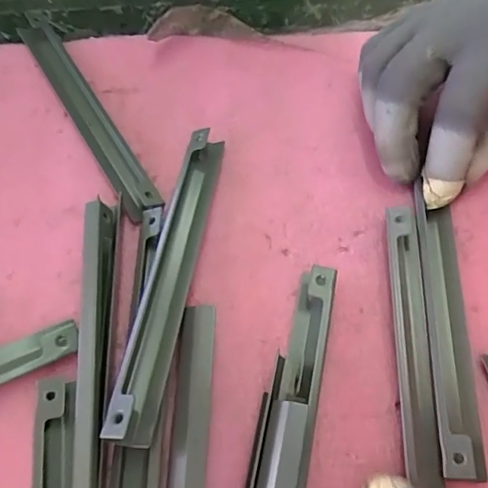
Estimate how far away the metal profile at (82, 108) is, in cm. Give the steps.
Opposite edges: (36, 26), (146, 209)
Physical span ≈ 11.1 cm
Apparent span = √((146 - 36)² + (209 - 26)²) = 214 px
Focal length ≈ 490 px
Depth = focal length × physical span / apparent span = 490 × 11.1 / 214 = 25.4 cm
